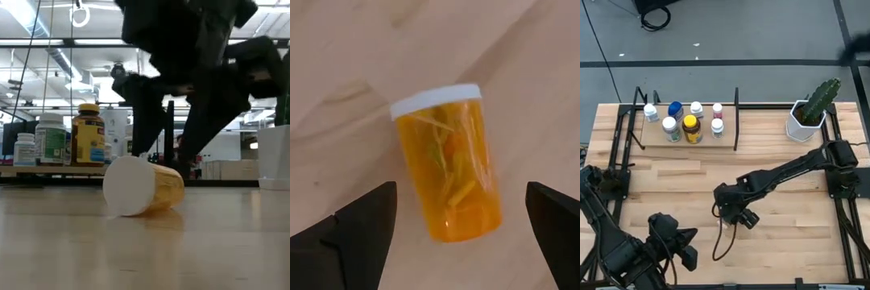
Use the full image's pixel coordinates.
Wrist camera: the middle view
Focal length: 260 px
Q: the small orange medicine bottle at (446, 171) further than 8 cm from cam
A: yes
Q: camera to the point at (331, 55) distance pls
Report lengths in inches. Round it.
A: about 6 in
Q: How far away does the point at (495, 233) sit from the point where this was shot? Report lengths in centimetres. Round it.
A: about 15 cm
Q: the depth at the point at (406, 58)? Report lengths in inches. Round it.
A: about 6 in
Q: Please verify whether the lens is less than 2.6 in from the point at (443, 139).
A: no
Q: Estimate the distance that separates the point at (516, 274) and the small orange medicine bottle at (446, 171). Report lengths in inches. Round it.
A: about 3 in
